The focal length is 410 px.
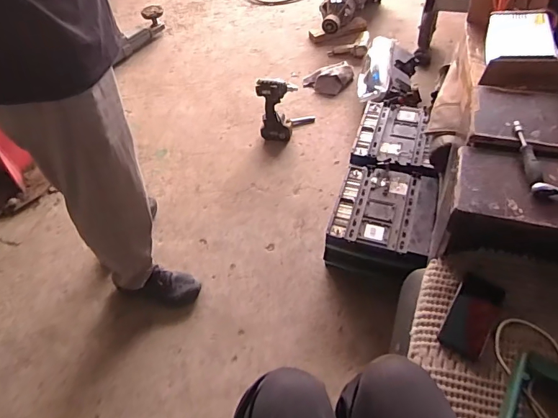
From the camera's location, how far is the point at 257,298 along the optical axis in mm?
1282

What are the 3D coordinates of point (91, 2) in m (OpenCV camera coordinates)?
(-0.336, -0.370, 0.721)

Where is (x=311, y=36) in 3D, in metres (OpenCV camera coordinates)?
(0.181, -0.973, 2.292)

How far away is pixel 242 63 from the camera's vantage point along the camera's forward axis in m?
2.17

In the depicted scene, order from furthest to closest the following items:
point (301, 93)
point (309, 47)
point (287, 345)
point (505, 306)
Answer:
point (309, 47) → point (301, 93) → point (287, 345) → point (505, 306)

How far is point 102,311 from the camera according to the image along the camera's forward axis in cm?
131.8

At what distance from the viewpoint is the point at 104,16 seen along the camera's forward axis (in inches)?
30.11

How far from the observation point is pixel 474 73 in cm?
115.3

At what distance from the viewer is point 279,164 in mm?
1671

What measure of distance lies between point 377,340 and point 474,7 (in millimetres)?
1072

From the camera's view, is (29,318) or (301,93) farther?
(301,93)

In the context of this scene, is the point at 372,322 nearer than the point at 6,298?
Yes

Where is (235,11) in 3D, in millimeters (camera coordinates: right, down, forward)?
(-279, -1255, 2568)

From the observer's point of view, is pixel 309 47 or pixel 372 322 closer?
pixel 372 322

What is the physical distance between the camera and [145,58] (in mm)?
2237

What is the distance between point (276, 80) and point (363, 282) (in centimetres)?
81.2

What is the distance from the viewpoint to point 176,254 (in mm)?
1413

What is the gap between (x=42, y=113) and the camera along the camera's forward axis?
71.1cm

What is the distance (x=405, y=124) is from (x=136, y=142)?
113.6 cm

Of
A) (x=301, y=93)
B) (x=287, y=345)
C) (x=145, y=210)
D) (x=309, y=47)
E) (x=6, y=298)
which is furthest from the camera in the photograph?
(x=309, y=47)

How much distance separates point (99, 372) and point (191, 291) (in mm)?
339

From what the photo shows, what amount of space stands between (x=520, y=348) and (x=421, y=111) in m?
1.01

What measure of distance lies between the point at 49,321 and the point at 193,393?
538 mm
